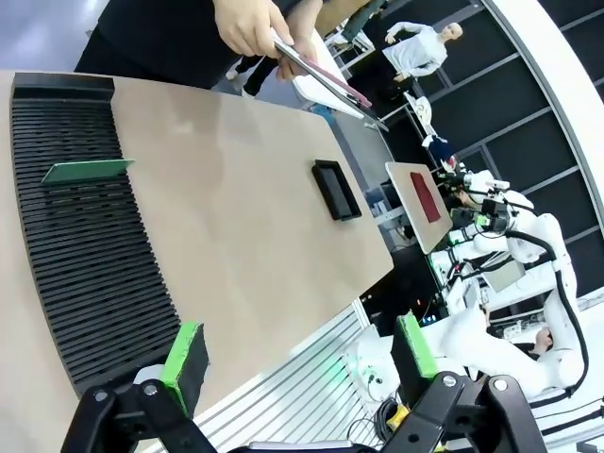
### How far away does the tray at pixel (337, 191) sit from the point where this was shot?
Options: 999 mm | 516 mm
999 mm

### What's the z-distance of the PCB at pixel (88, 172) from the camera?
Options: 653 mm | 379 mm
379 mm

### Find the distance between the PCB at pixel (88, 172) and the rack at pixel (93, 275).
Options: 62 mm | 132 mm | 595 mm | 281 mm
132 mm

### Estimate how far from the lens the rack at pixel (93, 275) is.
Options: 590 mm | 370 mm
370 mm

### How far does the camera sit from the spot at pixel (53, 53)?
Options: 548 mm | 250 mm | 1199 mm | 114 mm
1199 mm

